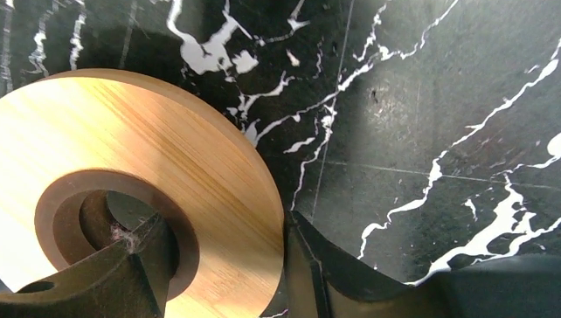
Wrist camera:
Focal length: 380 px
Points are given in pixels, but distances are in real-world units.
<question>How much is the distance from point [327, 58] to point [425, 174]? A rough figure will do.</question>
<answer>Approx. 6cm.</answer>
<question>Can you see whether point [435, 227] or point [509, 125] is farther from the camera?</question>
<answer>Point [435, 227].</answer>
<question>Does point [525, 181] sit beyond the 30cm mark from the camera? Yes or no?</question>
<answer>No.</answer>
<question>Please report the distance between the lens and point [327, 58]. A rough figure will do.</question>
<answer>Approx. 12cm.</answer>
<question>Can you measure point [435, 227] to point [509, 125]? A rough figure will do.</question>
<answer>Approx. 5cm.</answer>
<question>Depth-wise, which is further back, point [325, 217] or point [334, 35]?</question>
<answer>Point [325, 217].</answer>
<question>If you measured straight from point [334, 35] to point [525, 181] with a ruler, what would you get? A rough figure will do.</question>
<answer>Approx. 9cm.</answer>
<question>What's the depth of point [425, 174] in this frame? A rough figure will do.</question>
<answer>Approx. 14cm.</answer>
